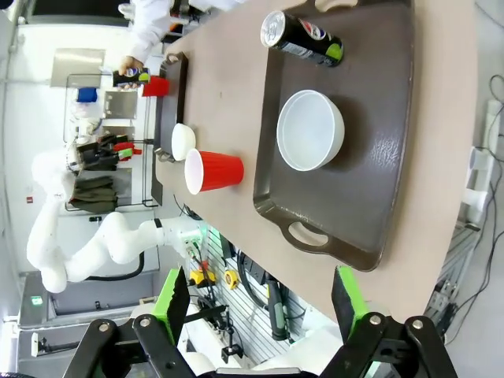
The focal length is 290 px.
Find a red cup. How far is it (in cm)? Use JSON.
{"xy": [209, 171], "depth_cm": 57.1}
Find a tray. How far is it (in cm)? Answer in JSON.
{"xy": [343, 201], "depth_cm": 40.4}
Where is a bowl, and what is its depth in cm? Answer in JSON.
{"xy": [310, 129], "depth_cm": 43.1}
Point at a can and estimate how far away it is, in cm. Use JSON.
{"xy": [286, 33], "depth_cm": 31.1}
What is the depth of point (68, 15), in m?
2.949
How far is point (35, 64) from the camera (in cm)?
292.9
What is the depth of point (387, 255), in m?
0.347
